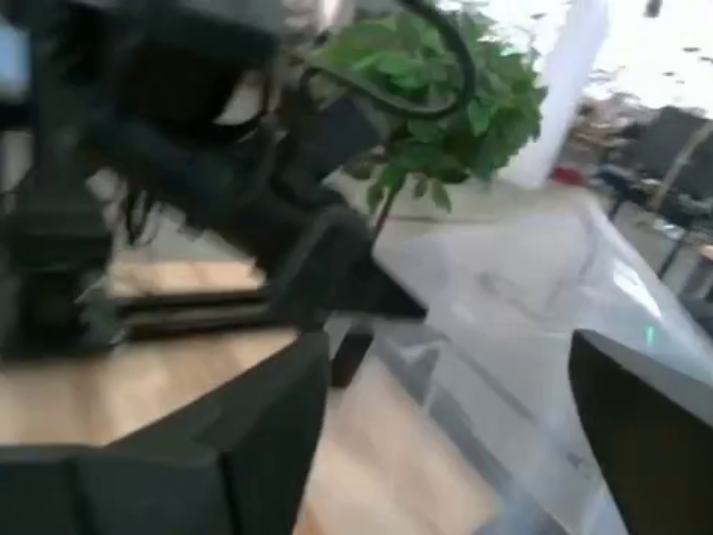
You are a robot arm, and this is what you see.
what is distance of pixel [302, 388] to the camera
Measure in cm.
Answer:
About 8.5 centimetres.
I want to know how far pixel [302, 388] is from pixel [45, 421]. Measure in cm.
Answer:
About 46.6 centimetres.
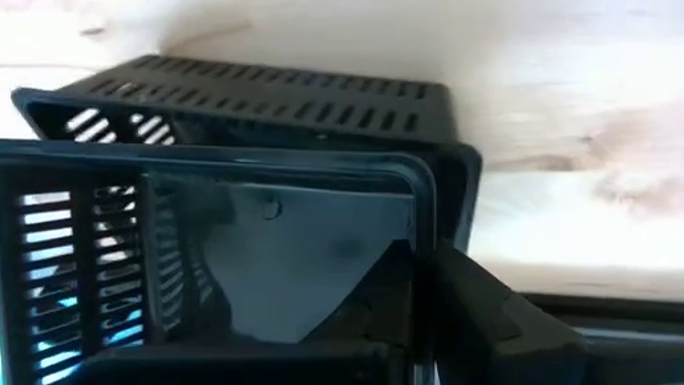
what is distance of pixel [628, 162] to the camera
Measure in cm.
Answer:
About 16.4 centimetres.
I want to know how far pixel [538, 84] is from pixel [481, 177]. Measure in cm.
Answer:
About 5.2 centimetres.
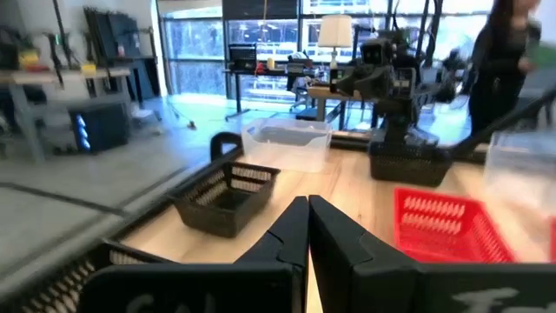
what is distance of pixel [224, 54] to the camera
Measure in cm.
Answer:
About 462.2 centimetres.
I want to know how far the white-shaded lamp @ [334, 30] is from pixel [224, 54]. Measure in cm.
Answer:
About 308.8 centimetres.
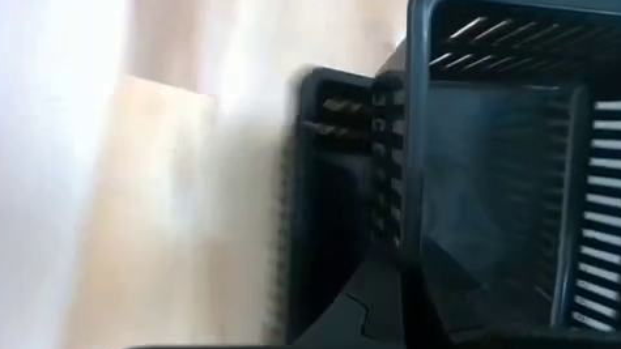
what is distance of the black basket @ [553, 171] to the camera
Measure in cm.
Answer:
About 18.3 centimetres.
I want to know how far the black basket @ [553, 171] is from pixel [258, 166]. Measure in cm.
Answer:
About 13.3 centimetres.
